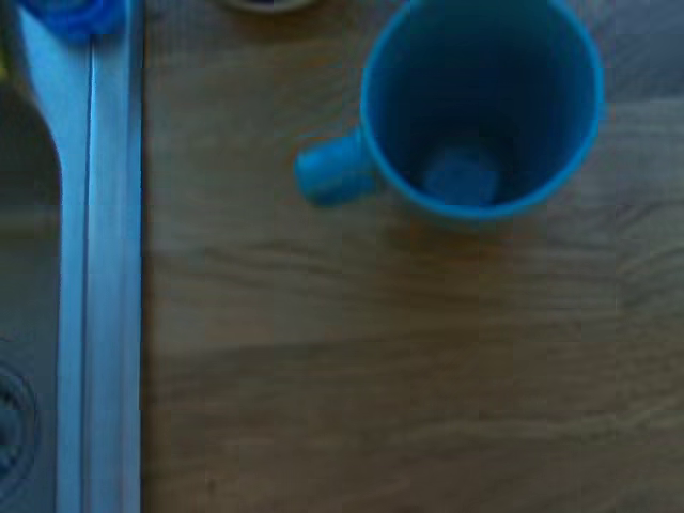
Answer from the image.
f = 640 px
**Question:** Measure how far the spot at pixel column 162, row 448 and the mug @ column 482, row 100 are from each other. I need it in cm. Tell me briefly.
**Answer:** Just about 22.6 centimetres.

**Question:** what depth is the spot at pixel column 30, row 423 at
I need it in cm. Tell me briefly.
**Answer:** It's roughly 32.2 centimetres from the lens.

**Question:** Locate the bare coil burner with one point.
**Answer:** I don't see the bare coil burner anywhere in the frame.

